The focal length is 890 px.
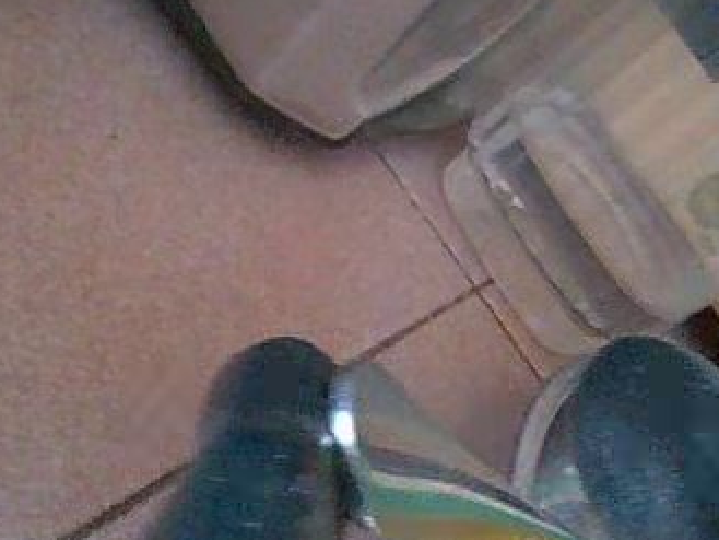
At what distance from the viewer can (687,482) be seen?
0.070 meters

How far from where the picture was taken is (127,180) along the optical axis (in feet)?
0.545

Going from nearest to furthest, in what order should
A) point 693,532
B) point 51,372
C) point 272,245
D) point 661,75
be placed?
point 693,532 → point 51,372 → point 272,245 → point 661,75

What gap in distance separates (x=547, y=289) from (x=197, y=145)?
10.7 cm

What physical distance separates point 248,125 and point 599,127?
0.302 feet

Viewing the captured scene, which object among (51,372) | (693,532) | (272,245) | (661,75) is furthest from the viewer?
(661,75)

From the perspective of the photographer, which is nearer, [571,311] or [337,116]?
[337,116]

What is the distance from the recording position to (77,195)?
155 mm

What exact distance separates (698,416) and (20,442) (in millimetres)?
93

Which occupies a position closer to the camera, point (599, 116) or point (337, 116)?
point (337, 116)

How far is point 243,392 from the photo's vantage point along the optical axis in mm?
87

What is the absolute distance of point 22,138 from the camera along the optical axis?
0.507ft

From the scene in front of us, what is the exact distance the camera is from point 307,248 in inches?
7.57

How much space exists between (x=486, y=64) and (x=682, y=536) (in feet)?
0.504

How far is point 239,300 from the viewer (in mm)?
169

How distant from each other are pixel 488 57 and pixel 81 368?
11.6cm

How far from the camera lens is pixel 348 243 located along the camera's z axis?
204 mm

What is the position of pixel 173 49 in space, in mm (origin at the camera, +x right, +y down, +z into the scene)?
(-40, -48, 196)

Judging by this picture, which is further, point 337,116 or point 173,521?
point 337,116

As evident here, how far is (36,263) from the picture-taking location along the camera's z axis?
0.143 metres

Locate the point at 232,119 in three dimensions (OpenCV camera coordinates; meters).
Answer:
(-0.028, -0.033, 0.197)

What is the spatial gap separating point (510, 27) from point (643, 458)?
0.446ft

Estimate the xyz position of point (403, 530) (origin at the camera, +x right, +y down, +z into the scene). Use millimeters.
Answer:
(5, 30, 99)
